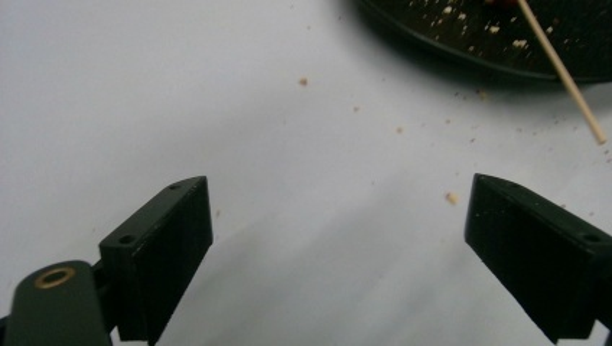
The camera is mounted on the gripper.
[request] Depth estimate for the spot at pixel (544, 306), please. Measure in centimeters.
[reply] About 6.8 centimeters
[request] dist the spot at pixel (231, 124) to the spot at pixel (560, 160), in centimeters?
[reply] About 15.9 centimeters
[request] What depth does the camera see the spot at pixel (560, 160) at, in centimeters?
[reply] About 15.0 centimeters
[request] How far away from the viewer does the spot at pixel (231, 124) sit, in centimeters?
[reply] About 15.0 centimeters
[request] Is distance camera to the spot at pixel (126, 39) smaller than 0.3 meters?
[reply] Yep
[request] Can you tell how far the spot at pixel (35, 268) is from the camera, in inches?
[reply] About 4.4 inches
